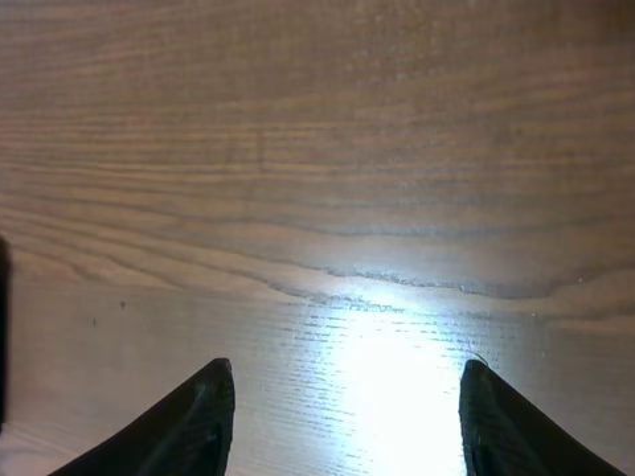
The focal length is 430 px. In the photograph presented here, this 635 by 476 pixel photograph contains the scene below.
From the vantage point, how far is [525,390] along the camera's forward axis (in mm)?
234

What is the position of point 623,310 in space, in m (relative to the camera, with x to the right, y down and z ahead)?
(0.155, 0.037, 0.205)

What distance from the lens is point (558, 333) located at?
0.724ft

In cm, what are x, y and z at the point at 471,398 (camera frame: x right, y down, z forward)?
(3.2, 3.3, 8.7)

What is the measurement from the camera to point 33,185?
1.163ft

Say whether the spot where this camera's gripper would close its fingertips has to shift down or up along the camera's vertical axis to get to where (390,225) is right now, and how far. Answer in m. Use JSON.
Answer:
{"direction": "up", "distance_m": 0.042}

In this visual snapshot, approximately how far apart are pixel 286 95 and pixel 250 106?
0.03 m

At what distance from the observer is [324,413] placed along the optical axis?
11.51 inches

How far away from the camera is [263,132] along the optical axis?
264 mm

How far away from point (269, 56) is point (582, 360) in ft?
0.80

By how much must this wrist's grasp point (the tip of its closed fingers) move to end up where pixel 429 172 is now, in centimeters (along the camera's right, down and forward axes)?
(5.4, -7.0, 13.5)

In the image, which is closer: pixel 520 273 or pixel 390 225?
pixel 520 273

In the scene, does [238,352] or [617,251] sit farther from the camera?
[238,352]

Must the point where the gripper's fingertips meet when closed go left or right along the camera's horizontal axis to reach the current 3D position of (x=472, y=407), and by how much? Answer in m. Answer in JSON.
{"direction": "right", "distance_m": 0.025}

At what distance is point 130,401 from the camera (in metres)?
0.37

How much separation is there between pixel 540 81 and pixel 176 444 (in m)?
0.21

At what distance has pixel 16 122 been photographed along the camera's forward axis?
34.7 centimetres

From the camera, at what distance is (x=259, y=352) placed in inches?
11.91

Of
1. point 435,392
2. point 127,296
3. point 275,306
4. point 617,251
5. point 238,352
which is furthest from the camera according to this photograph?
point 127,296

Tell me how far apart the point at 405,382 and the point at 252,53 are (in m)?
0.22

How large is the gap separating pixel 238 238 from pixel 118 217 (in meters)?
0.10

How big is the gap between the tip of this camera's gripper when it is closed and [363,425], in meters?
0.21

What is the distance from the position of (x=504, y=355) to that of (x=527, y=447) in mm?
192

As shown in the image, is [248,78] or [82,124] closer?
[248,78]

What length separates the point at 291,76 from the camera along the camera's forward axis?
0.815 ft

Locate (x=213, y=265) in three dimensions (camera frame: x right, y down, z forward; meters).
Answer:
(-0.071, 0.019, 0.301)

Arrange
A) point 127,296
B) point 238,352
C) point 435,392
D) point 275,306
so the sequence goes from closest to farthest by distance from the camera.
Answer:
point 435,392 < point 275,306 < point 238,352 < point 127,296
